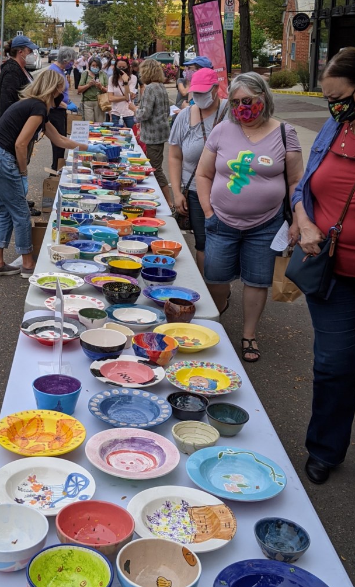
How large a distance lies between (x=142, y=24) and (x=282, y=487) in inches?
2030

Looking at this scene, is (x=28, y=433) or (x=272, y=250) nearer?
(x=28, y=433)

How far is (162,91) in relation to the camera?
8.29 m

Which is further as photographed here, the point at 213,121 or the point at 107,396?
the point at 213,121

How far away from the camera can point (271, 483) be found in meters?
1.95

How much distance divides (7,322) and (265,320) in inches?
85.5

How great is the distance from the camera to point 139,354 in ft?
8.73

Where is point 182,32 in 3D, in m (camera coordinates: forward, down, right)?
(30.61, -12.28, 0.23)

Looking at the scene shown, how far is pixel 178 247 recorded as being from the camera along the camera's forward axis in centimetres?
415

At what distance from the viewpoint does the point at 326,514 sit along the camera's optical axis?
3198mm

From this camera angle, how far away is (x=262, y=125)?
4.02 meters

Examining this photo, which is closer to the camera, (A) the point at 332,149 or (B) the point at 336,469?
(A) the point at 332,149

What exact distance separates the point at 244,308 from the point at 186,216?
1.10 metres

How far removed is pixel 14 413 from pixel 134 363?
53cm

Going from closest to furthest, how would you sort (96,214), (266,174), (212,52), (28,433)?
(28,433) → (266,174) → (96,214) → (212,52)

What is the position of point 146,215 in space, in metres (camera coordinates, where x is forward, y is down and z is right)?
(5.06, -0.60, -0.24)

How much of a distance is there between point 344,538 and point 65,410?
1.56m

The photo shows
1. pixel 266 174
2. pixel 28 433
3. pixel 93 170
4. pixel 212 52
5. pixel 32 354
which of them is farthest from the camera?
pixel 212 52

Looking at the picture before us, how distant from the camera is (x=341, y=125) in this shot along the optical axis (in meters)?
2.89

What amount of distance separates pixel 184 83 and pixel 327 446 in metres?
6.47

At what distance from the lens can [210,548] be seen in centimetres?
166

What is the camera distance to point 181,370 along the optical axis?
258 centimetres

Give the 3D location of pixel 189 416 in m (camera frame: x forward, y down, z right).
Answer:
(2.28, 0.42, 0.04)
